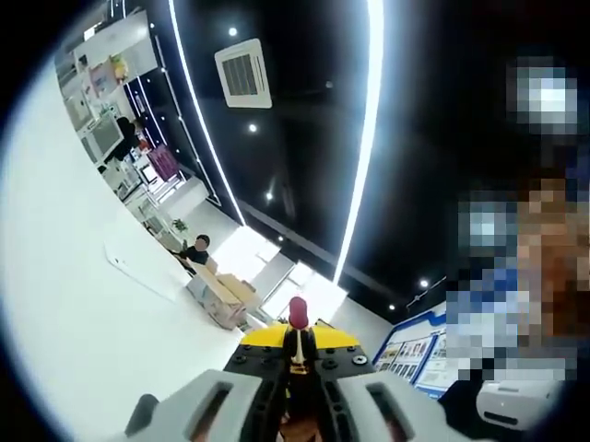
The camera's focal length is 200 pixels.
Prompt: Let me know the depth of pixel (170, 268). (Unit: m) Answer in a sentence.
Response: The range from the camera to pixel (170, 268) is 0.725 meters.

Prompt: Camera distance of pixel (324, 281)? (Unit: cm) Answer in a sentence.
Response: The depth of pixel (324, 281) is 557.6 centimeters.

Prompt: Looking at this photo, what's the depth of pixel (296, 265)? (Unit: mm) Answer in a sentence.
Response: Looking through the camera, pixel (296, 265) is about 5918 millimeters away.

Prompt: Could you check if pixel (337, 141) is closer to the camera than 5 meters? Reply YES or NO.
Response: YES.

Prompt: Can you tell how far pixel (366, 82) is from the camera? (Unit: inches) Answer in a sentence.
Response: The camera is separated from pixel (366, 82) by 58.4 inches.

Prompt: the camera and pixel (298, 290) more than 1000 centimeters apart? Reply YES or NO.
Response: NO.

